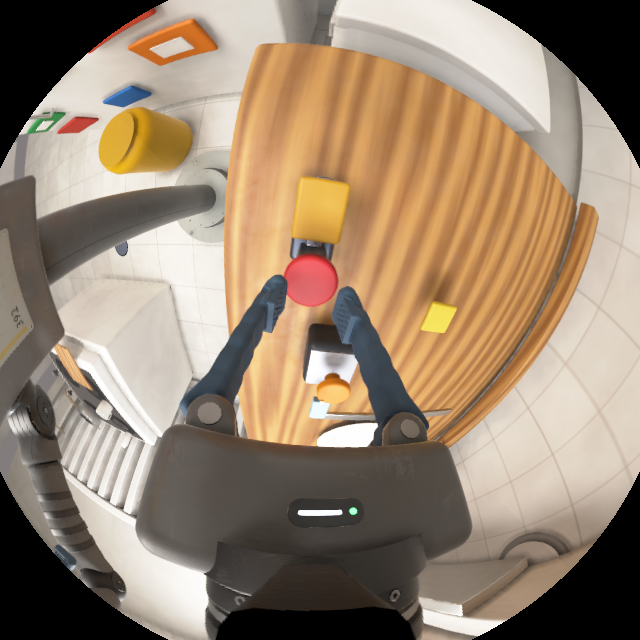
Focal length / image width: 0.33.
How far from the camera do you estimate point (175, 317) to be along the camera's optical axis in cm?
136.9

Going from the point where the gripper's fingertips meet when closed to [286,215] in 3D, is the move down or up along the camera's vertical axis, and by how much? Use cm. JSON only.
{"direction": "up", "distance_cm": 12.9}

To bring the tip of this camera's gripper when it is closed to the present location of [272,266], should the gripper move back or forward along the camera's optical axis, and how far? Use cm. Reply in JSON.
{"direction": "forward", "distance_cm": 14.0}

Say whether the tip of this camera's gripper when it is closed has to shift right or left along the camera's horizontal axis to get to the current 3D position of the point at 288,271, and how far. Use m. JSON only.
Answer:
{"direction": "left", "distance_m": 0.021}

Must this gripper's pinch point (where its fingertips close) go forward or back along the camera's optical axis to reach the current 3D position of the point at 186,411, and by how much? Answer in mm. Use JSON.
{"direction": "back", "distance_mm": 111}

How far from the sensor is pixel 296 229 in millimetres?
210

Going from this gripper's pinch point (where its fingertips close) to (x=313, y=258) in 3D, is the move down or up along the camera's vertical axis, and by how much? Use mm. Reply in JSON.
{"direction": "up", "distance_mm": 36}

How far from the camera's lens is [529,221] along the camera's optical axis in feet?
0.825

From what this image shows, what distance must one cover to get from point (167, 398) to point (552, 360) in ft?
7.031

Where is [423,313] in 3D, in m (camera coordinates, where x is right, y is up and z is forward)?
(0.196, 0.012, 0.372)

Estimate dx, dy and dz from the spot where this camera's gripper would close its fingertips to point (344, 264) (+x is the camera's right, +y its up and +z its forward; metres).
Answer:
(0.045, 0.067, 0.142)

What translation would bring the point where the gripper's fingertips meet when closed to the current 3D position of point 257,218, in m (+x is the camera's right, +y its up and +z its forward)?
(-0.082, 0.128, 0.097)

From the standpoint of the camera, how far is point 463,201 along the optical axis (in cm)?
25.2

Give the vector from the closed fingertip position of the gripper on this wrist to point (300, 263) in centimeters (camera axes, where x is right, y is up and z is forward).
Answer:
(-0.9, 3.2, 0.6)

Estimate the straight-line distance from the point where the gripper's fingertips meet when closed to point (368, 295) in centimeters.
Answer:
19.6

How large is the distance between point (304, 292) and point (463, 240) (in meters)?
0.297

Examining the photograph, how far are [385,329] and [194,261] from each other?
4.179 feet

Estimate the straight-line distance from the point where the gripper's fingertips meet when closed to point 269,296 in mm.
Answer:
45

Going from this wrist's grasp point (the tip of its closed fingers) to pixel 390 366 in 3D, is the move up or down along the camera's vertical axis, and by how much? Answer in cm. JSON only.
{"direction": "down", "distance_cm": 4.3}

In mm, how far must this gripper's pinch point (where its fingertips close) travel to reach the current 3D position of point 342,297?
28
